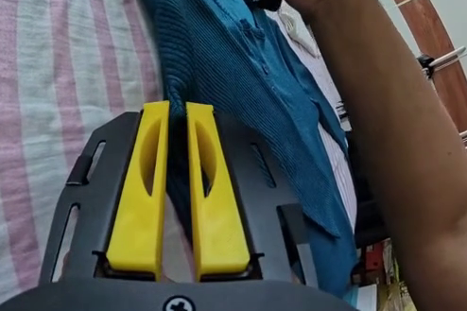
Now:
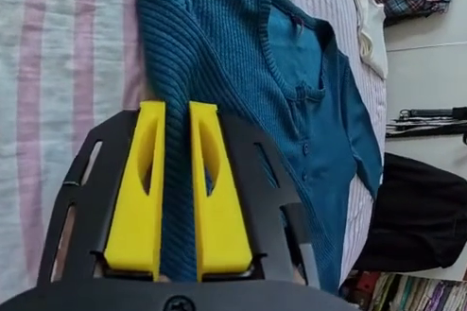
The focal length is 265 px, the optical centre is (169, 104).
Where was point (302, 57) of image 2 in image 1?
[238, 6]
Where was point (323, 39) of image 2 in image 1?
[250, 2]
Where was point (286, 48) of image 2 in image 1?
out of view
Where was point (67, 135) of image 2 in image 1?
out of view
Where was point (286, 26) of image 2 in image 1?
out of view
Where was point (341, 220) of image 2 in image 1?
[325, 158]
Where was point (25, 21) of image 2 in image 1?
out of view
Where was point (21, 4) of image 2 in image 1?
out of view
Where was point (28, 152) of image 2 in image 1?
out of view
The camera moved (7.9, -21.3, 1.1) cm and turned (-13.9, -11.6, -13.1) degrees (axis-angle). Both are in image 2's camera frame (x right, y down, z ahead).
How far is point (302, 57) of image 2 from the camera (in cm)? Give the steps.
Same point in image 1: (238, 6)
Lens distortion: too large to triangulate
Depth ≈ 46.0 cm
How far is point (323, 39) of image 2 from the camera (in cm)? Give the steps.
Same point in image 1: (250, 2)
Lens distortion: too large to triangulate
Depth ≈ 52.9 cm
